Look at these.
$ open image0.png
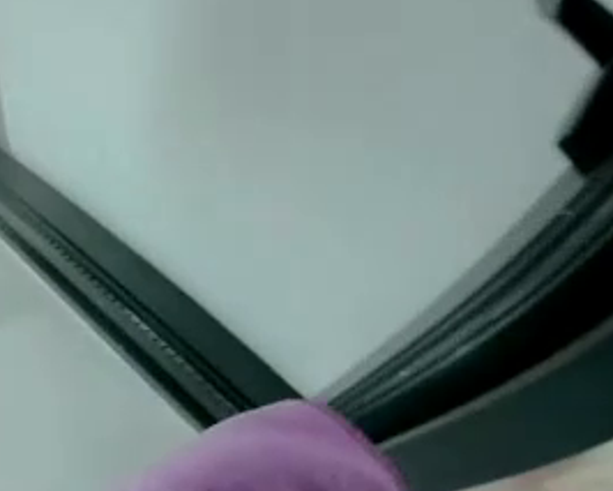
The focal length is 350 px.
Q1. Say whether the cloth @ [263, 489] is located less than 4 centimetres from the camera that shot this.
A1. No

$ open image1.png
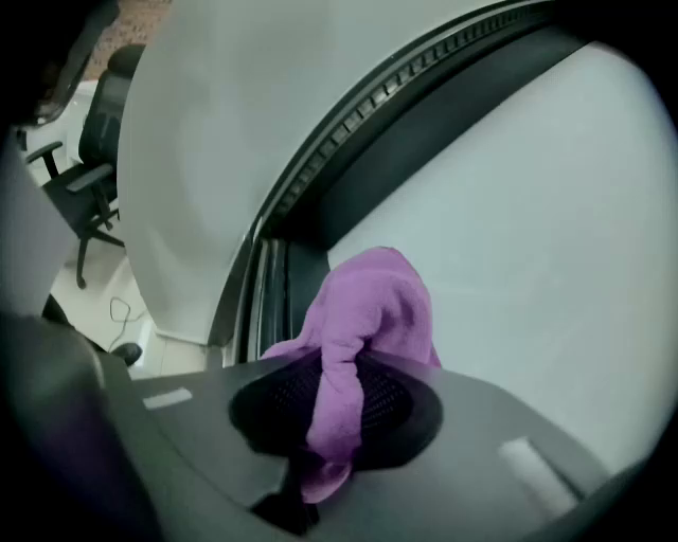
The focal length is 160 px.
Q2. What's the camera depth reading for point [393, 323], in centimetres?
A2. 9.5 centimetres

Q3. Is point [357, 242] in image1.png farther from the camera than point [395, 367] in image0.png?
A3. No

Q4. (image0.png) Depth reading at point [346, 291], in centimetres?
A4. 33.2 centimetres

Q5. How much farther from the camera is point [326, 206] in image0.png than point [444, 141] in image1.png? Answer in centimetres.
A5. 19.7 centimetres

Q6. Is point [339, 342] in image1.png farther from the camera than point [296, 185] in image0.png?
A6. No

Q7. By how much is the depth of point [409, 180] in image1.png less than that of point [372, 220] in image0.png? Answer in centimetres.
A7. 15.7 centimetres

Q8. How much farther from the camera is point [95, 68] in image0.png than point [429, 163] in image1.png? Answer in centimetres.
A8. 20.9 centimetres

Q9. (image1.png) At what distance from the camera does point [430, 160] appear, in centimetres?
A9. 12.6 centimetres

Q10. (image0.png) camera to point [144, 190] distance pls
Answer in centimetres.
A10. 38.7 centimetres

